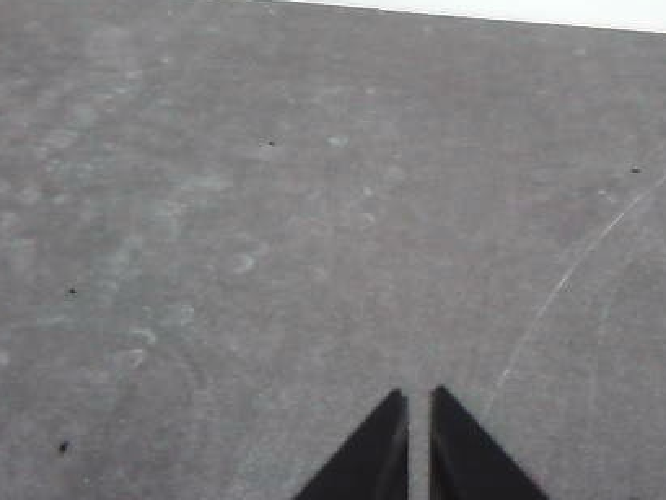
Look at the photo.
> Which is further into the scene, the spot at <56, 494> or the spot at <460, 217>?
the spot at <460, 217>
> whats closer to the camera the spot at <430, 284> or the spot at <492, 396>
the spot at <492, 396>
> Range to the spot at <507, 219> (centimetres)? Round it.
40 cm
> How far does the camera sit from the spot at <375, 279> (centimetres)? Round it.
35 cm
> Next, the distance between the spot at <492, 396> and the spot at <507, 219>. Use centimetres. Round it.
14 cm
> What is the distance between the camera and the spot at <502, 5> (centimetres)? Round it.
67 cm
> So how far is the spot at <460, 217> from the spot at <430, 284> (centimetres)? Round it.
7 cm
